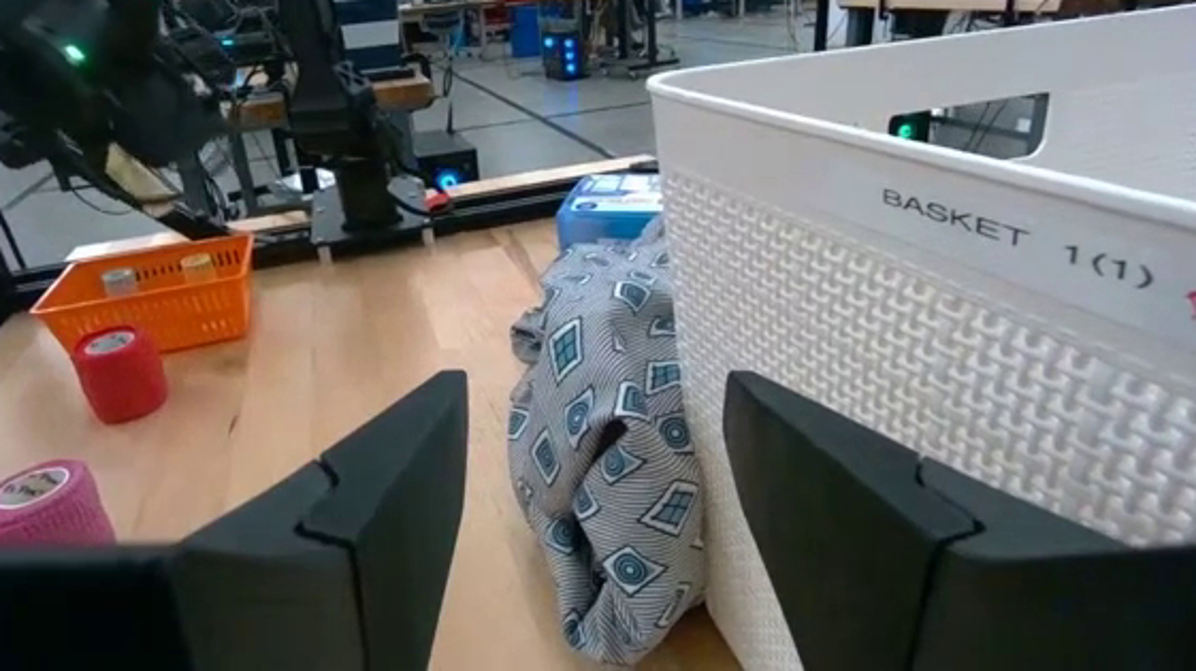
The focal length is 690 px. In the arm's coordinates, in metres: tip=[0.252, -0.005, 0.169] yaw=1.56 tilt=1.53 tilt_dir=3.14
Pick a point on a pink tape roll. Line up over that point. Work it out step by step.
Pink tape roll: pixel (39, 510)
Going straight down, the gripper lands: below the image
Offset right in the image ~ -0.248 m
Offset up in the image ~ 0.144 m
Image right, in the arm's axes = (cos(yaw), sin(yaw)) = (cos(1.56), sin(1.56)) = (0.011, 1.000)
Image up, in the arm's axes = (-sin(yaw), cos(yaw)) = (-1.000, 0.011)
Move = offset right * image right + offset up * image up = -0.248 * (0.011, 1.000) + 0.144 * (-1.000, 0.011) = (-0.147, -0.246) m
New position = tip + move = (0.252, -0.005) + (-0.147, -0.246) = (0.105, -0.251) m
Length of the move = sqrt((-0.147)**2 + (-0.246)**2) = 0.287 m
Lined up to begin with (within 0.02 m)? 0.287 >= 0.02, so no
